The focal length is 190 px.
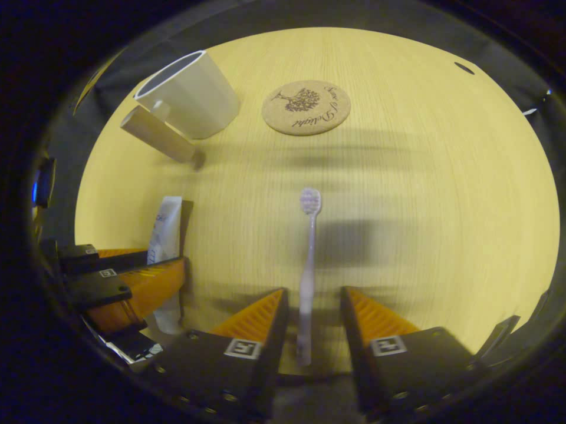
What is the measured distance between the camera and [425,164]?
5.37 inches

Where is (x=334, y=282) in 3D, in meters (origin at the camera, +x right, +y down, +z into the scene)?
(0.041, 0.066, 0.141)

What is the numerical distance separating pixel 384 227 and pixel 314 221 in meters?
0.058

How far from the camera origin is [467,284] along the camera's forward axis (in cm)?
10.5

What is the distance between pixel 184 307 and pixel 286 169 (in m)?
0.204

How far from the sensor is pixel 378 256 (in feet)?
0.446

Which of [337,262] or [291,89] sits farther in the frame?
[291,89]

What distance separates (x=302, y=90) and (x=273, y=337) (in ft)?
0.857

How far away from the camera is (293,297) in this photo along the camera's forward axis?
146 millimetres

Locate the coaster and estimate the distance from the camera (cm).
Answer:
(306, 108), 17.5 cm

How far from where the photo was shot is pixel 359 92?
0.165 m

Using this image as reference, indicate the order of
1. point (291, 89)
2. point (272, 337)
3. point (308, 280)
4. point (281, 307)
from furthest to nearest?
point (291, 89) > point (308, 280) > point (281, 307) > point (272, 337)

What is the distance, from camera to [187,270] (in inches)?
6.91

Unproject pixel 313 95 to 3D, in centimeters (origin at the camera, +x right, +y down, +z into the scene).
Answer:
(2.9, -15.3, 17.7)

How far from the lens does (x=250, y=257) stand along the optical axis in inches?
6.34

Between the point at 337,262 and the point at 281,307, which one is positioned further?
the point at 337,262

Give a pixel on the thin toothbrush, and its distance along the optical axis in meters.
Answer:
[307, 259], 0.148 meters

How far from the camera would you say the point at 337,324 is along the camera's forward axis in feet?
0.437

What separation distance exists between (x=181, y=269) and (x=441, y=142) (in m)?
0.298
